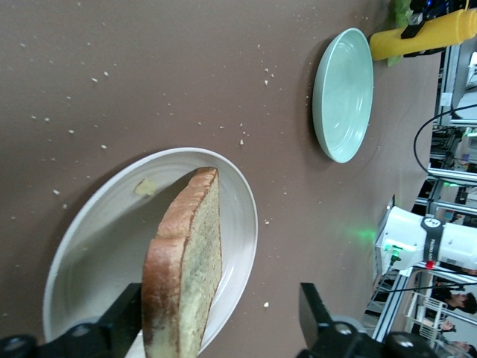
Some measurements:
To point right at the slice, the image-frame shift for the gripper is up.
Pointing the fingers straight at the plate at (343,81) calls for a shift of 17.8 centimeters right and 19.9 centimeters up.
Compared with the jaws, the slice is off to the left.
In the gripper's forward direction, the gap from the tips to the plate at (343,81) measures 32.5 centimeters.
